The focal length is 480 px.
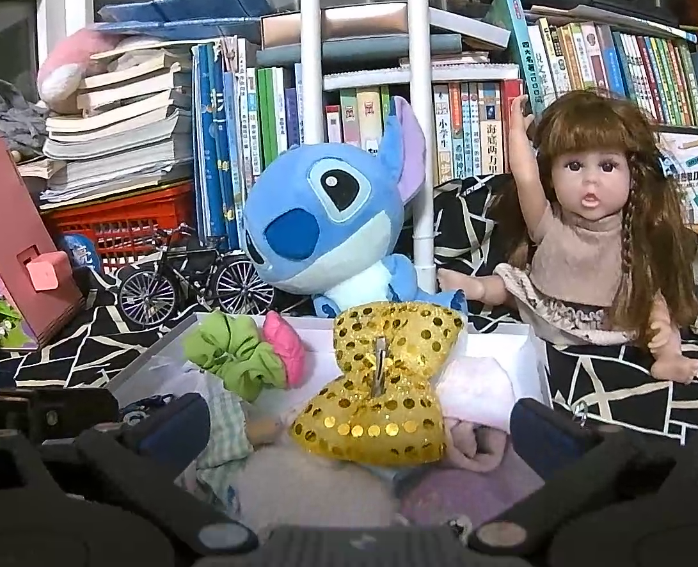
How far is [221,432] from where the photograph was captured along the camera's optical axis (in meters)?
0.24

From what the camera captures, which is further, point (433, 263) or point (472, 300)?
point (433, 263)

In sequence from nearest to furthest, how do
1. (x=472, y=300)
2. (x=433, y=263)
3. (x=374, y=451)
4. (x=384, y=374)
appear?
(x=374, y=451)
(x=384, y=374)
(x=472, y=300)
(x=433, y=263)

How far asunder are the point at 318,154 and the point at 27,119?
506 mm

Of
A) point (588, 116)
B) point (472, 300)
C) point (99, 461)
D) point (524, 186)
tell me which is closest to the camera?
point (99, 461)

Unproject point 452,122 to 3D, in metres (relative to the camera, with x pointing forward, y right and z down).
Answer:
(0.463, 0.106, -0.166)

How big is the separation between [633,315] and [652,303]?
0.02 m

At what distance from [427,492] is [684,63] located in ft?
1.73

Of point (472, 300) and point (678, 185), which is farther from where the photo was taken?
point (472, 300)

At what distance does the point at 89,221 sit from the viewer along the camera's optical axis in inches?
20.41

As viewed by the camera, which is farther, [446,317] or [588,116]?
[588,116]

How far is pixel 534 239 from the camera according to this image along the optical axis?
399 millimetres

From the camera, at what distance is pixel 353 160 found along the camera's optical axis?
0.38 meters

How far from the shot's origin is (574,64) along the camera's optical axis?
0.44m

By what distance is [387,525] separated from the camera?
0.19m

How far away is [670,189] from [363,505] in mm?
330

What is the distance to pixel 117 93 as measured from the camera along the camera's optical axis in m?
0.49

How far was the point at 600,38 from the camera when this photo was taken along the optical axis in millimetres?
423

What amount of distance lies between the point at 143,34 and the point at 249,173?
25.6 cm

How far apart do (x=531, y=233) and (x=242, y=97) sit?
31.9cm

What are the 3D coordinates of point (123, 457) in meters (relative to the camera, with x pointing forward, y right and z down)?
(0.075, -0.041, 0.031)

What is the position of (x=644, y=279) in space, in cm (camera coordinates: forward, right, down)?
(33.5, 24.0, -0.3)

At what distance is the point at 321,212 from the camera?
361 mm
